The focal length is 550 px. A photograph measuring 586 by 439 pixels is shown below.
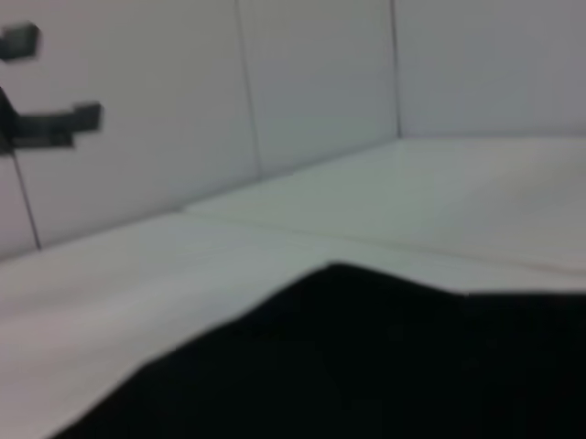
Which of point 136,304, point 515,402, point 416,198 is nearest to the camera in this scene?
point 515,402

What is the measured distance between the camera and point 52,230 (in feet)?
2.52

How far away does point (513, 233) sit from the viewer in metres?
0.55

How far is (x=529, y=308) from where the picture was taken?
1.260ft

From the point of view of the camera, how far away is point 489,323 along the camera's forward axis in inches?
14.62

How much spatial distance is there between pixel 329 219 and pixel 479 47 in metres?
0.58

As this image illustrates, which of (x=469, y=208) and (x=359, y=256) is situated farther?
(x=469, y=208)

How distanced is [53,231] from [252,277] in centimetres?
38.2

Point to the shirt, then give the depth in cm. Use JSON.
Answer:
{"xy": [366, 367], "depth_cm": 33.7}

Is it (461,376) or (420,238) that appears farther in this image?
(420,238)

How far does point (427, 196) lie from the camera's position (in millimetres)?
753

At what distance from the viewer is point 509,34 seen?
1026 millimetres

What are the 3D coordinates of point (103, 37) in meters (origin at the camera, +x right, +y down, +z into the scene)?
(-0.270, -0.253, 0.775)

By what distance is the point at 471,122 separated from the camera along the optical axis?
1.14 metres

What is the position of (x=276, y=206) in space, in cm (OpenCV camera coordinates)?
(-3.3, -2.1, 81.7)

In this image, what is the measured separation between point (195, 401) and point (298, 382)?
0.06 meters

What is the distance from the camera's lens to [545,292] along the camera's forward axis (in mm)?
410

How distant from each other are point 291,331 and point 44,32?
1.832 ft
